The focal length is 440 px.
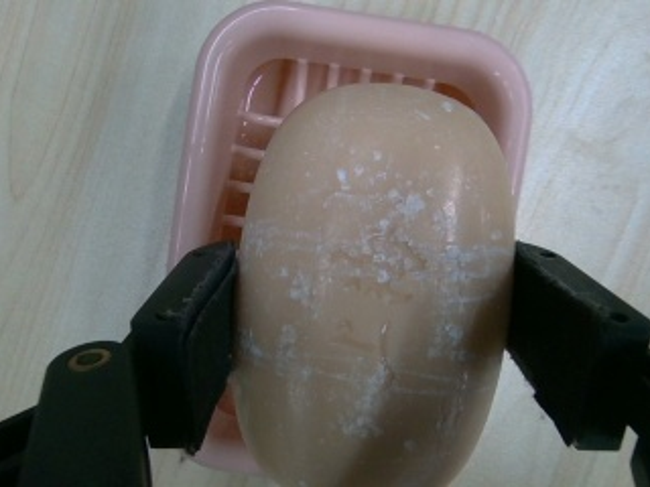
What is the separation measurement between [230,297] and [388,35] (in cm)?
7.5

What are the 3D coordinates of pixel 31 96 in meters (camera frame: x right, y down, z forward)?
(-0.094, -0.047, 0.141)

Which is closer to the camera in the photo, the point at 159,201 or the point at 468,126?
the point at 468,126

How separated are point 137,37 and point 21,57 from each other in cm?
3.8

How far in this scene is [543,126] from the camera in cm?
13.8

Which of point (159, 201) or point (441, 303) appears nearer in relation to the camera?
point (441, 303)

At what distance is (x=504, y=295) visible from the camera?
0.083 metres

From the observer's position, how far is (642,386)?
0.218 feet

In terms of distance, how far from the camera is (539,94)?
13.8 cm

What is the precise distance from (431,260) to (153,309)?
47mm

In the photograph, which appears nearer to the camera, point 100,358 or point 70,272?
point 100,358

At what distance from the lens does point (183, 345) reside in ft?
0.218

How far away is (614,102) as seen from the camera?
13.8 centimetres

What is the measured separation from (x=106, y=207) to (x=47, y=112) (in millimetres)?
35

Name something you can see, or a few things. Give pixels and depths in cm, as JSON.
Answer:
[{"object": "pink dish", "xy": [498, 86], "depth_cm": 10.9}]

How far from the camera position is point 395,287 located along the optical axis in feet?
0.249

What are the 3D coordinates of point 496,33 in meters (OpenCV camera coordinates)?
(0.054, -0.066, 0.137)

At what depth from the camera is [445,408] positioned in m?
0.078
